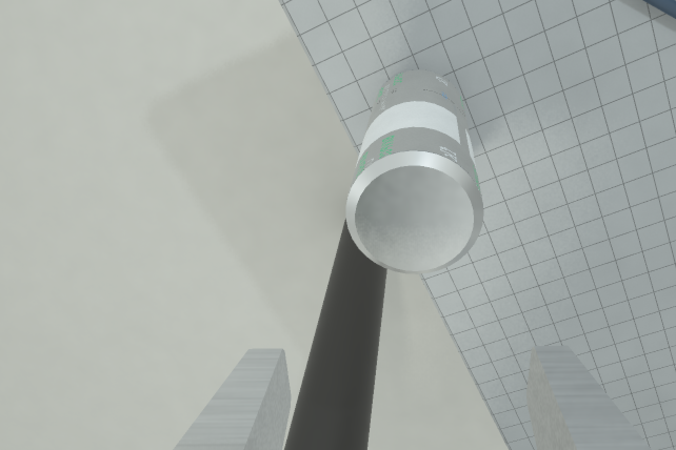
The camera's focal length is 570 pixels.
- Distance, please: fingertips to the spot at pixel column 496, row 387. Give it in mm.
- 321 mm
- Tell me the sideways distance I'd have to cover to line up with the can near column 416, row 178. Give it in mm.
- right 4 mm
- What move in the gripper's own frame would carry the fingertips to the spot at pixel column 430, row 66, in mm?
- right 14 mm, then up 28 mm, then forward 225 mm
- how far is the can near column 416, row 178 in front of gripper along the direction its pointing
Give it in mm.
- 91 mm
